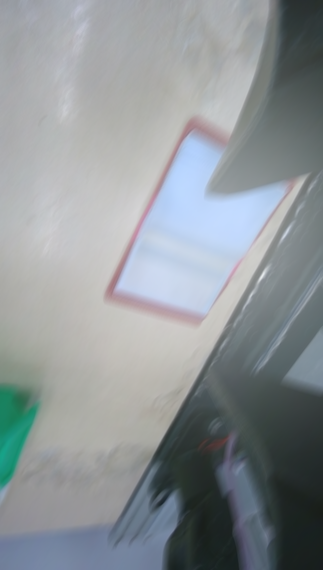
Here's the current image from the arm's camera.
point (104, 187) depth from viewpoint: 213 mm
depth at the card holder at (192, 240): 243 mm
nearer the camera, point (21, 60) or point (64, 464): Point (21, 60)
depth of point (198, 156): 208 mm
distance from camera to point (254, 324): 319 mm
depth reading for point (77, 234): 228 mm
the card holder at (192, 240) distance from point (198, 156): 65 mm
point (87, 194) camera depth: 214 mm
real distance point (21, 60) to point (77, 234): 111 mm
